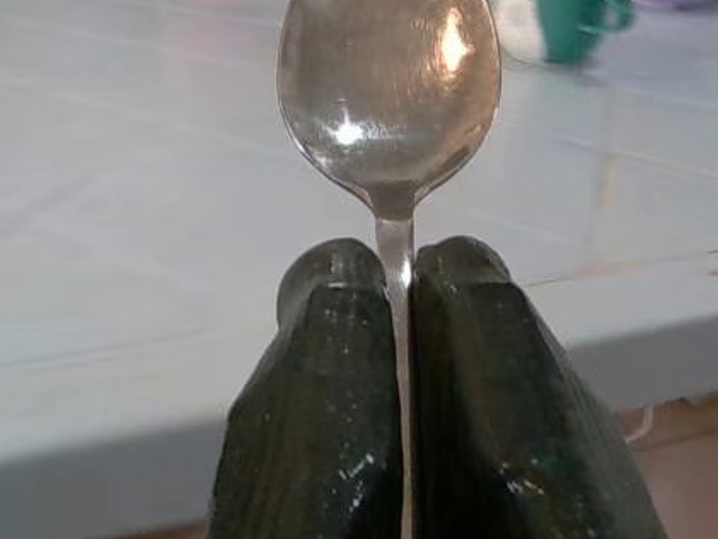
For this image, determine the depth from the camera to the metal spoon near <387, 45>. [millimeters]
About 116 millimeters
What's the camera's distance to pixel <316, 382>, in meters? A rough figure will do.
About 0.06 meters
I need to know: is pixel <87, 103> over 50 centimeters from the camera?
No
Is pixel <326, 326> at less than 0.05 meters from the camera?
No
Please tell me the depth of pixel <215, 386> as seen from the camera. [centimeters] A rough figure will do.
About 20 centimeters
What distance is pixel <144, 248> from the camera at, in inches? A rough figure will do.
About 10 inches
